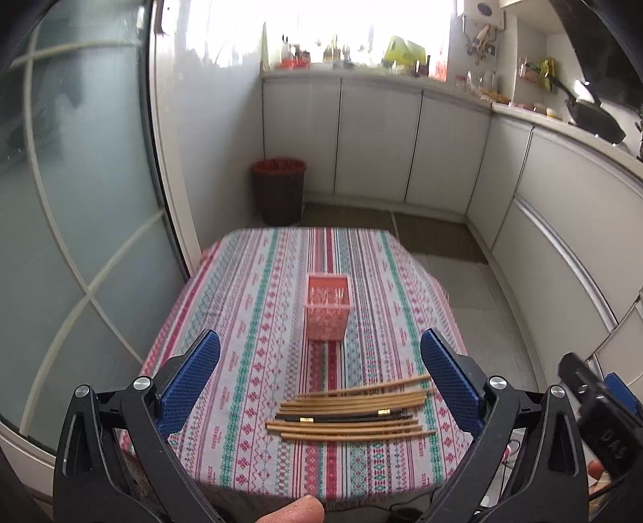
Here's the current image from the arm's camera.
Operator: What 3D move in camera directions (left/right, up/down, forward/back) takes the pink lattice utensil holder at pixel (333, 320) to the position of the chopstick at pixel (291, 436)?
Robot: Left by 6.3 cm, down by 15.9 cm, back by 10.1 cm
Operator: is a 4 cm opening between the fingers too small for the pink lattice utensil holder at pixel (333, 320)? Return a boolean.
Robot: True
